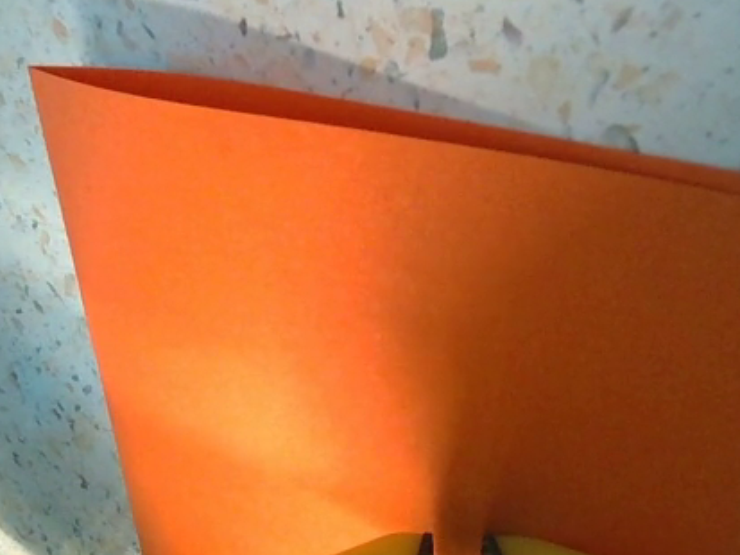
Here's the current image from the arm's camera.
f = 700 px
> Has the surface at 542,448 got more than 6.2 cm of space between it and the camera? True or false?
True
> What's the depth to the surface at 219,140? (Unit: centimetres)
8.8
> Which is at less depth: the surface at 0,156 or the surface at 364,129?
surface at 364,129
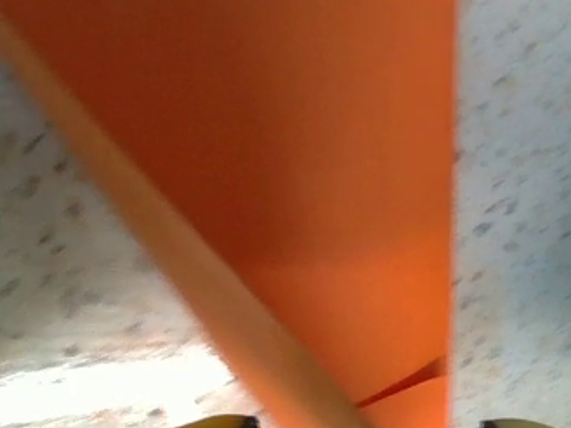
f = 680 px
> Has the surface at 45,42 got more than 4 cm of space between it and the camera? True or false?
True
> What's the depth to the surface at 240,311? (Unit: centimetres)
12.5
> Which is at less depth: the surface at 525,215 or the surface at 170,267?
surface at 170,267
